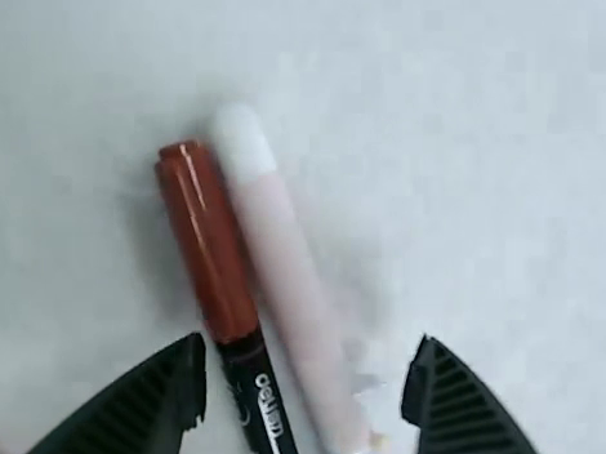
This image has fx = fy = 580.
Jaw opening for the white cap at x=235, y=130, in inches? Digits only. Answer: 0.5
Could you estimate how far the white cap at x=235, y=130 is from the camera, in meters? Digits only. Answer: 0.134
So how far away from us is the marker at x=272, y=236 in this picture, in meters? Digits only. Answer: 0.140
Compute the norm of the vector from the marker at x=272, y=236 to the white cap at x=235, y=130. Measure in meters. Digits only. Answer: 0.026
